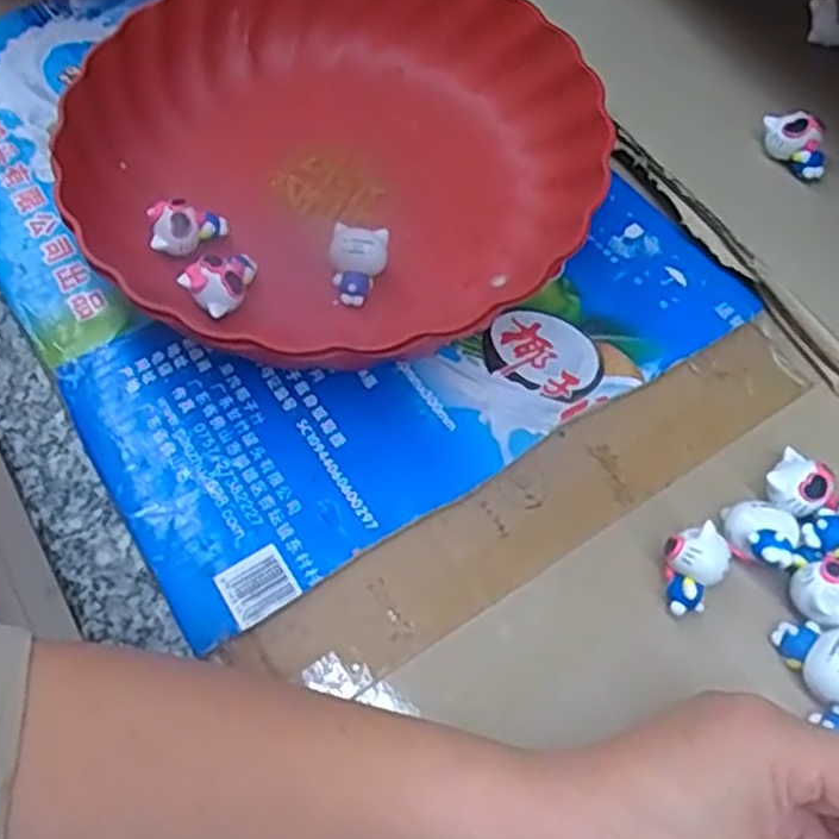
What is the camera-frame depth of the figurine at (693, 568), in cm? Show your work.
Opposite edges: (698, 526), (698, 612)
Real size across the line of sight ≈ 3.2 cm
Size in the image = 612 - 526 = 86 px
Focal length ≈ 860 px
Depth = focal length × real size / size in the image = 860 × 3.2 / 86 = 32.0 cm
